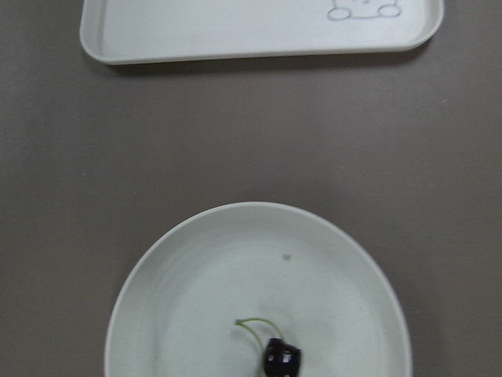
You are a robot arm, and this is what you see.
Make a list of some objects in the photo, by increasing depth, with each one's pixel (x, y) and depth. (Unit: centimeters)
1. dark cherry: [281, 359], 24.5 cm
2. white round plate: [174, 315], 26.4 cm
3. white rectangular tray: [112, 31], 32.8 cm

